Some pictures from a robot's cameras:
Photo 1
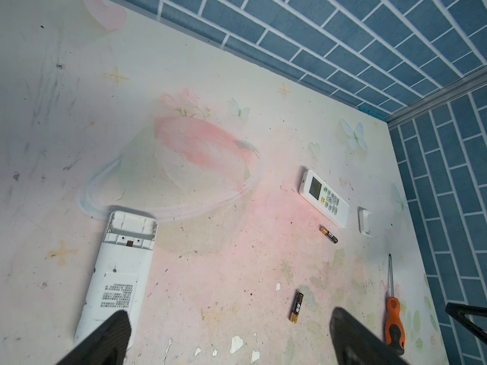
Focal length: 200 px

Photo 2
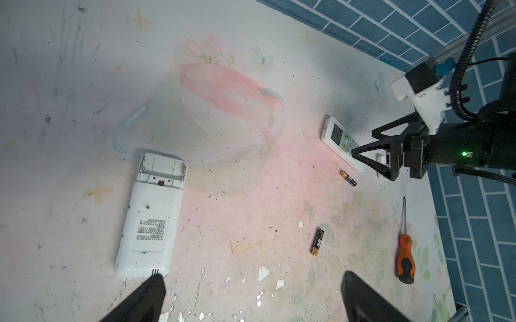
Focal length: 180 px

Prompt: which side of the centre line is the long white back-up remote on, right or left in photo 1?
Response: Left

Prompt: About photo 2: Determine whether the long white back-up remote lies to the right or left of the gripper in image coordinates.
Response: Left

